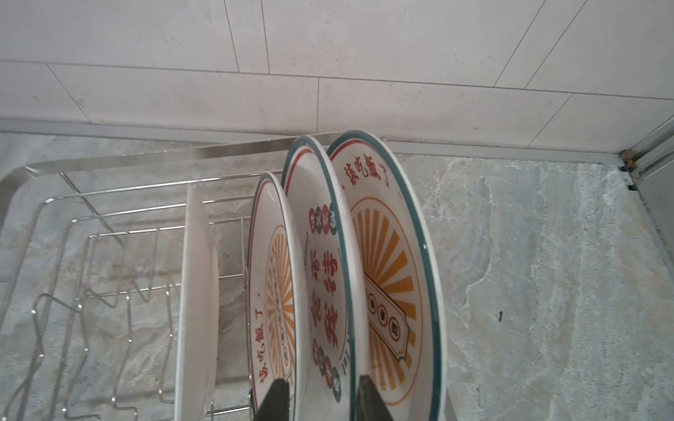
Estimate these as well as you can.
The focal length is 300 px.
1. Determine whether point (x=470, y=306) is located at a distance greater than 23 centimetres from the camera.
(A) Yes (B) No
A
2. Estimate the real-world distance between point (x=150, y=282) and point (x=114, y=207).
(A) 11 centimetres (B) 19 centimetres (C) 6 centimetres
A
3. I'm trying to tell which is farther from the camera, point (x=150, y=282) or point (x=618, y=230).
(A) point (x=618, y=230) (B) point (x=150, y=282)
A
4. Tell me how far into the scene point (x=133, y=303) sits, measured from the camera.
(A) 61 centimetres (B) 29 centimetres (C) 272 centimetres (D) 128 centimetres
B
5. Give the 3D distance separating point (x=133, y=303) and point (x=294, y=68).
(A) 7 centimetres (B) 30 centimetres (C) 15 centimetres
B
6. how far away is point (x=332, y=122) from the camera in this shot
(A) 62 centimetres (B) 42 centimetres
B
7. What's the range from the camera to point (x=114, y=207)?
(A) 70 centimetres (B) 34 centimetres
B
